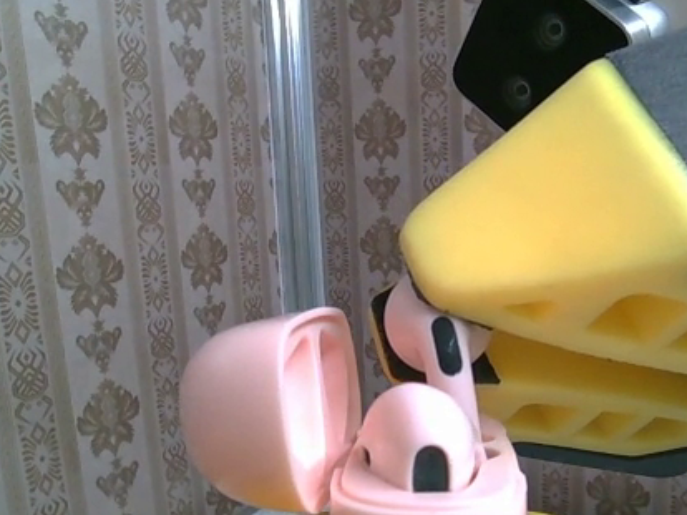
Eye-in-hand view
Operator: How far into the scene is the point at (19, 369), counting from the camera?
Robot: The camera is 55.2 centimeters from the point at (19, 369).
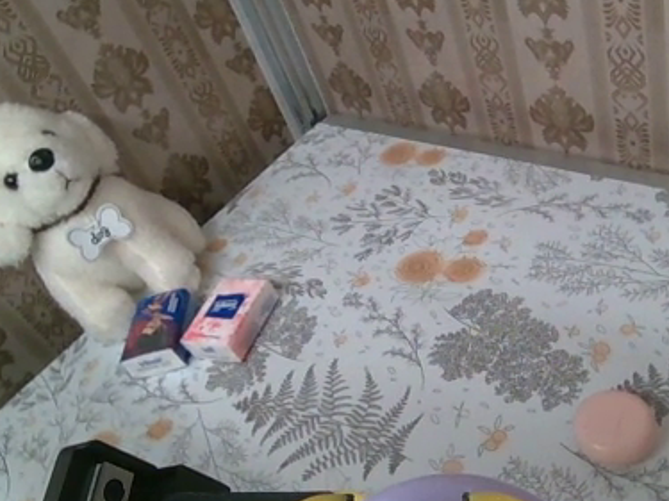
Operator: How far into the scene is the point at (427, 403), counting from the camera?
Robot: The camera is 49.2 centimeters from the point at (427, 403).
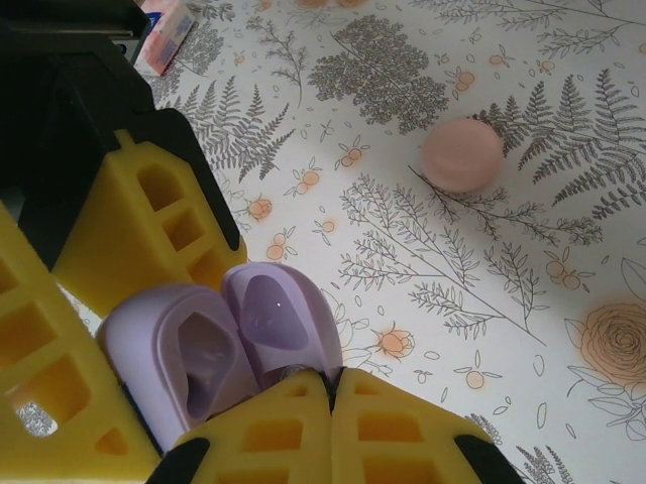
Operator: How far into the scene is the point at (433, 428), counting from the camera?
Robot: The camera is 6.5 centimeters from the point at (433, 428).
